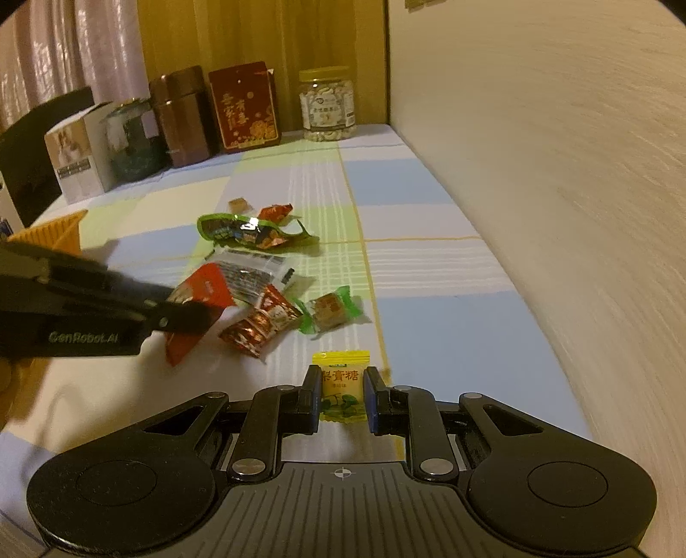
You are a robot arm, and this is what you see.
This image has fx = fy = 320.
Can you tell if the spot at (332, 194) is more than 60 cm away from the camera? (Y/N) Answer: N
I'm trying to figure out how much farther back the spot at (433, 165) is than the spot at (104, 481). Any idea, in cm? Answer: roughly 37.1 cm
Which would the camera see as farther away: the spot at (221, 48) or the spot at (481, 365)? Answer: the spot at (221, 48)
